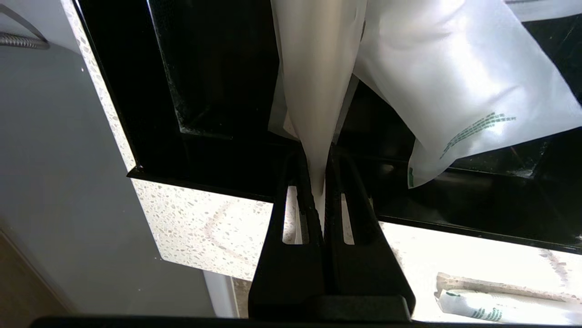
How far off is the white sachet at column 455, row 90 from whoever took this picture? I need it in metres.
0.10
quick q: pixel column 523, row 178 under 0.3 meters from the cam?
yes
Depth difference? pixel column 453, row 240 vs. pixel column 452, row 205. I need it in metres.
0.07
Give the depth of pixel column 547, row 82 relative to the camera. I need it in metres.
0.10
